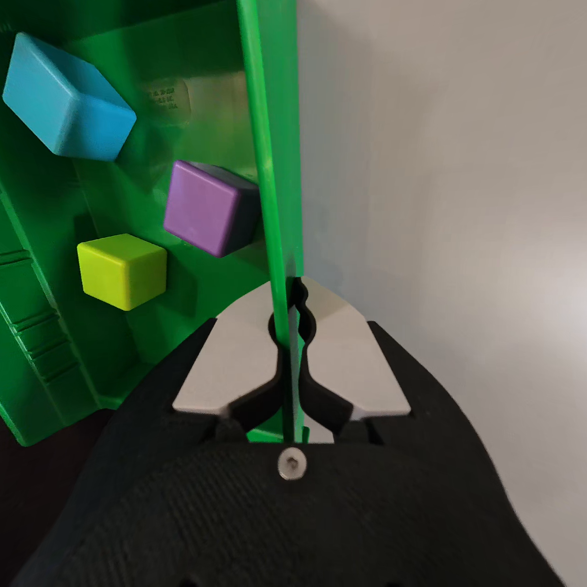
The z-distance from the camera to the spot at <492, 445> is 20.2 cm.
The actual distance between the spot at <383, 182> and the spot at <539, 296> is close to 11.9 cm.
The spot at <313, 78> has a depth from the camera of 13.8 cm.
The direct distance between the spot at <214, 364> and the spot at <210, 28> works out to 17.2 cm.
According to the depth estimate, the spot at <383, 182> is 14.9 cm from the camera.
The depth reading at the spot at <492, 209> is 14.0 cm.
